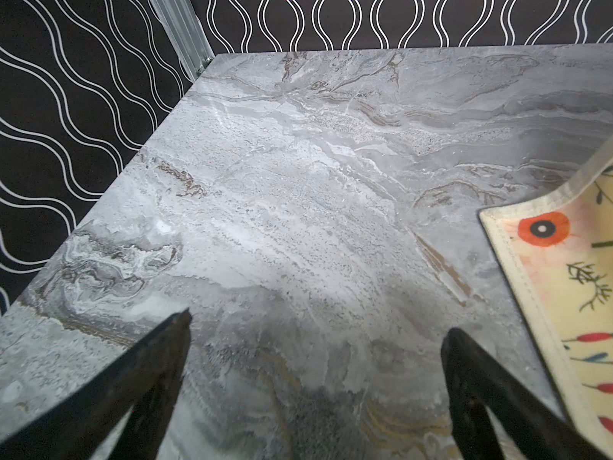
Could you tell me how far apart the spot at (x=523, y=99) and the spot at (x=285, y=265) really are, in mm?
The distance separating the spot at (x=523, y=99) and the spot at (x=285, y=265) is roughly 290 mm.
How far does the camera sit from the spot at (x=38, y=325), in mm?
From where the picture was taken, the spot at (x=38, y=325) is about 211 mm away.
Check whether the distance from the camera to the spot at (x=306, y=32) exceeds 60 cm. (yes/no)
no
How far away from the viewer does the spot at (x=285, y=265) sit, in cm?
From the lens, the spot at (x=285, y=265) is about 18.4 cm away.
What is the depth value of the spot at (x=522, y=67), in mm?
Relative to the camera, the spot at (x=522, y=67) sits at a depth of 291 mm.
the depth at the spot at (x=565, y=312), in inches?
Seen from the camera, the spot at (x=565, y=312) lies at a depth of 5.2 in.
